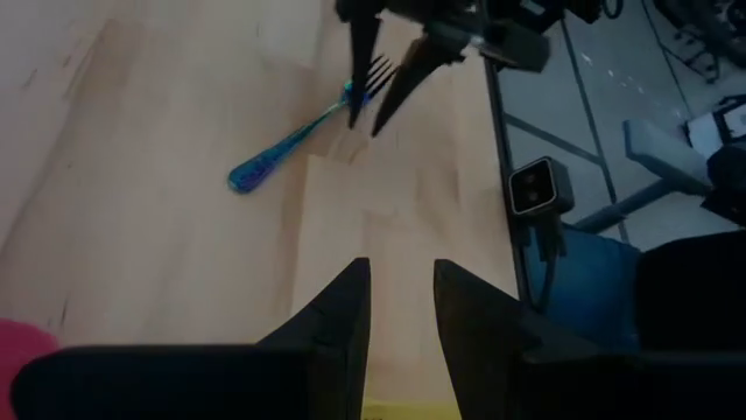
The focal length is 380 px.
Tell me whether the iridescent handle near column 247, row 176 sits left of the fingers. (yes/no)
yes
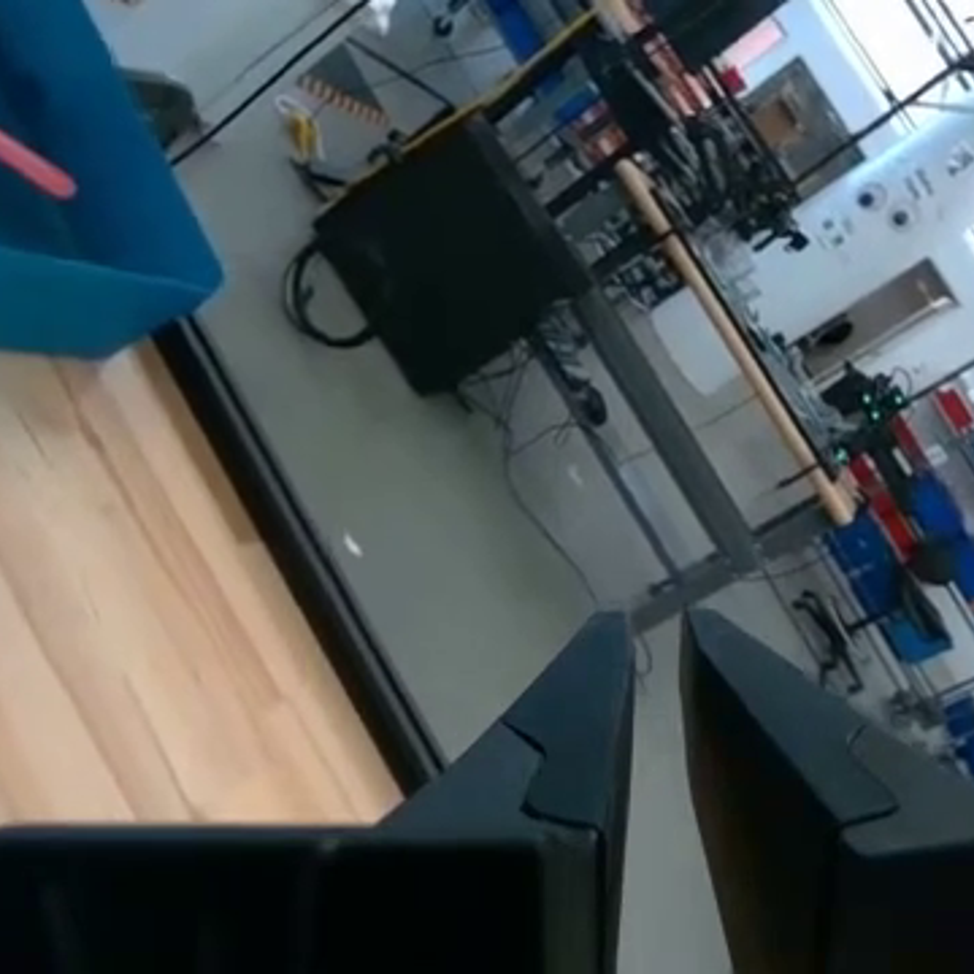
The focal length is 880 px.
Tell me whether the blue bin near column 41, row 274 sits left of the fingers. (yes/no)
yes
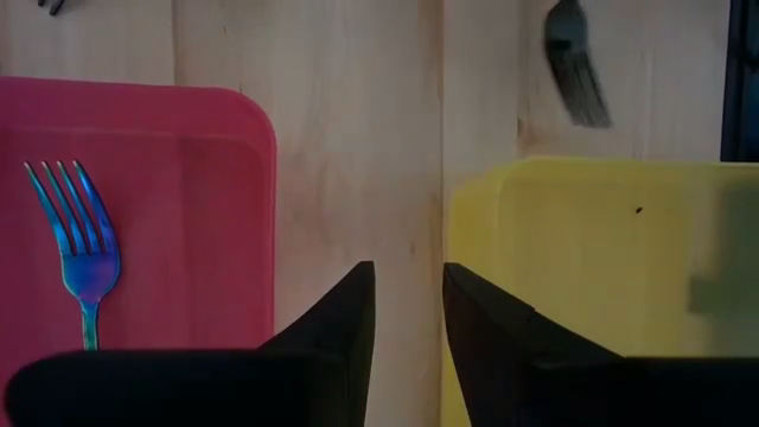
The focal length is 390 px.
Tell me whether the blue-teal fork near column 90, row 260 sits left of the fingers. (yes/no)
yes
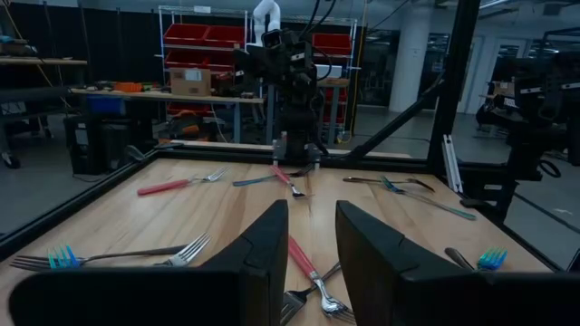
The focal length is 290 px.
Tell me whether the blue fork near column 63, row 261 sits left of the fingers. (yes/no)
yes
